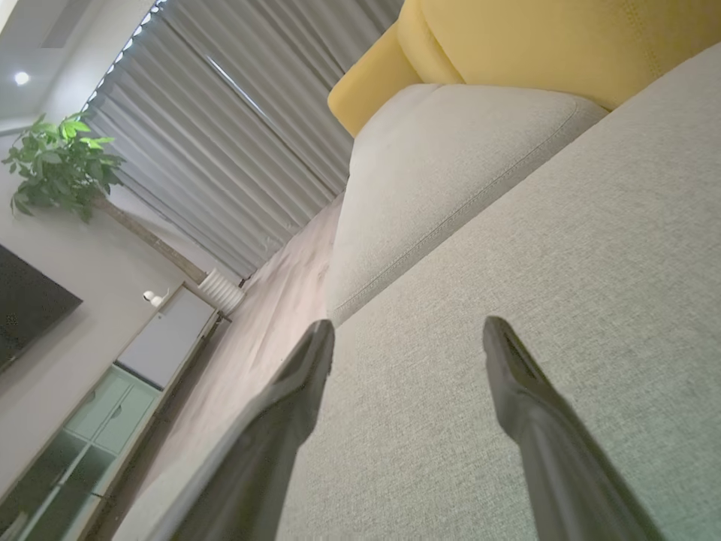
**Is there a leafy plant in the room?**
Yes, a leafy green plant stands near the curtains.

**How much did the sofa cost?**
Can't tell from the photo.

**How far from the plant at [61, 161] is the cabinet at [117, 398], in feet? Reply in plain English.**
6.0 feet

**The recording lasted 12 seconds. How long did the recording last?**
The recording lasted 12 seconds.

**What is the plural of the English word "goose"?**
Geese

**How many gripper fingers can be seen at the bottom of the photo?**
Two gripper fingers can be seen.

